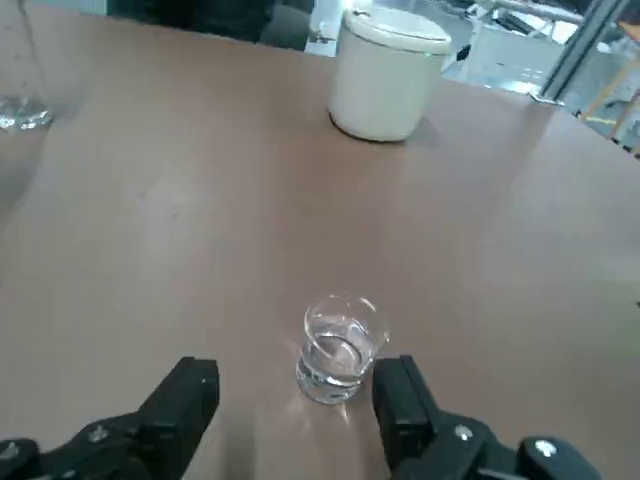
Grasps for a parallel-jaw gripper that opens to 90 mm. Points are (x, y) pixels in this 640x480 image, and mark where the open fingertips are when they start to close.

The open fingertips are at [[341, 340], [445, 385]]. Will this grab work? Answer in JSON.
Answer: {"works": false, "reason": "finger_hits_object"}

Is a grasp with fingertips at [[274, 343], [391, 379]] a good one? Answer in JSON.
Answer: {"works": true}

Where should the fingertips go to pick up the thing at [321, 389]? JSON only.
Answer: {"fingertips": [[286, 335], [383, 354]]}

